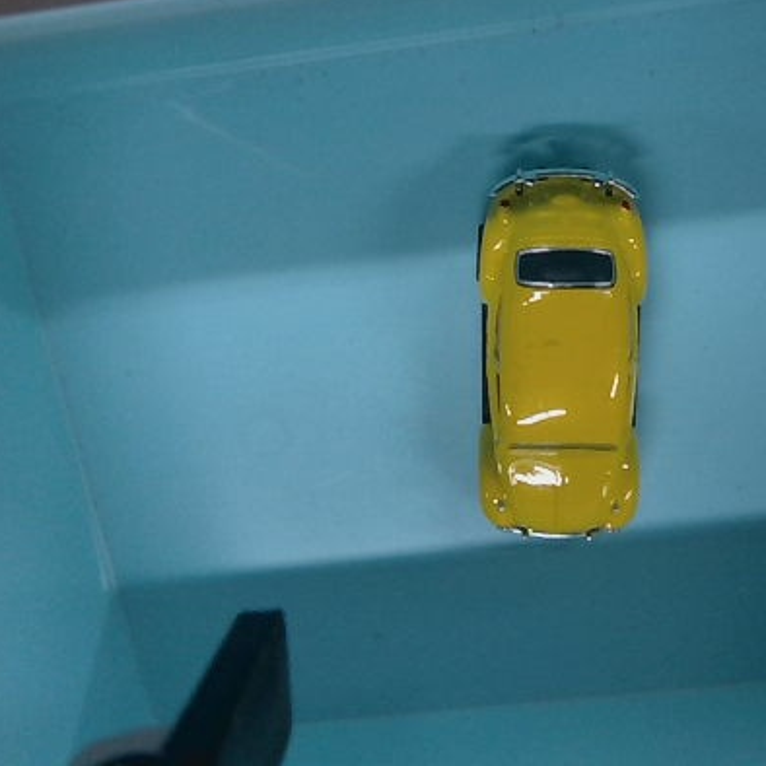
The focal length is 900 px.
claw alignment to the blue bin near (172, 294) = 10.9 cm left, then 4.8 cm up
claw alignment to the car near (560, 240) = 0.6 cm right, then 6.6 cm up
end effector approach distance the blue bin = 11.7 cm
